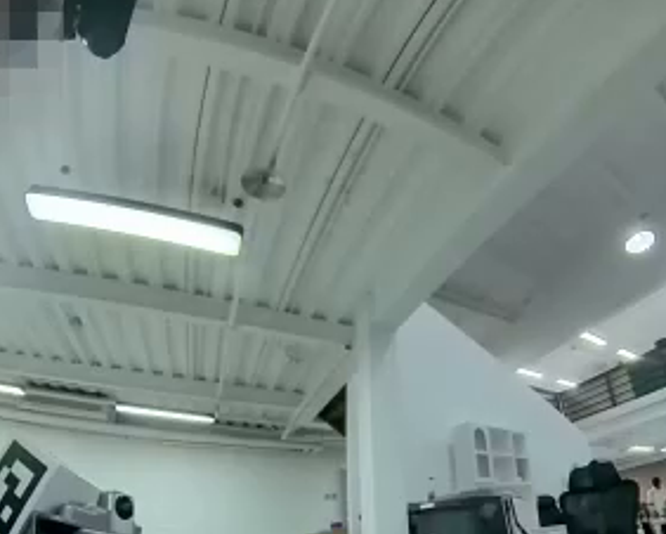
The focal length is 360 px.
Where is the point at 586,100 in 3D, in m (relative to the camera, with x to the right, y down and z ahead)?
(0.990, -0.783, 1.308)

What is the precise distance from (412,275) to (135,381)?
3.504 metres

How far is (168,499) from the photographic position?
4271mm

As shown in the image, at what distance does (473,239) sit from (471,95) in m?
0.764

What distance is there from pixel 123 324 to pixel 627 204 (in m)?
7.321

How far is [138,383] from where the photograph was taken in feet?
12.942

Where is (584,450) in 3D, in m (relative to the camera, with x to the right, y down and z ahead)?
(3.876, 2.606, 4.077)

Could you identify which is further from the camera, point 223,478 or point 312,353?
point 223,478

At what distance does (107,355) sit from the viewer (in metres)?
3.747

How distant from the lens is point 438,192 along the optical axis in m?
2.116

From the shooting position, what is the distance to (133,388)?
3903mm

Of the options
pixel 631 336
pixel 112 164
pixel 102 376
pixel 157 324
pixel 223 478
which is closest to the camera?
pixel 112 164

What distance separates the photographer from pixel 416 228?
7.708 feet

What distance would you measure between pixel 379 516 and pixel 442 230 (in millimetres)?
1789

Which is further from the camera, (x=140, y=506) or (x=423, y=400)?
(x=140, y=506)

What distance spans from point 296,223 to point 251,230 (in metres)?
0.298

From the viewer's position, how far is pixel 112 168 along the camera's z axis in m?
2.054

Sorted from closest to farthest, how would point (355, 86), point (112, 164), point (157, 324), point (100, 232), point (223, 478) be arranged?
point (355, 86) < point (112, 164) < point (100, 232) < point (157, 324) < point (223, 478)

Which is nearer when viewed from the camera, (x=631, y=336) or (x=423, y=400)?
(x=423, y=400)

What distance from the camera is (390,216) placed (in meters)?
2.294

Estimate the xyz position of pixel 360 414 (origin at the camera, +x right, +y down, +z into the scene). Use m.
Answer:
(0.169, 1.030, 2.377)

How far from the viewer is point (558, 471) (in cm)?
347.9

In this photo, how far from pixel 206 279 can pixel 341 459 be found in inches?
166.48
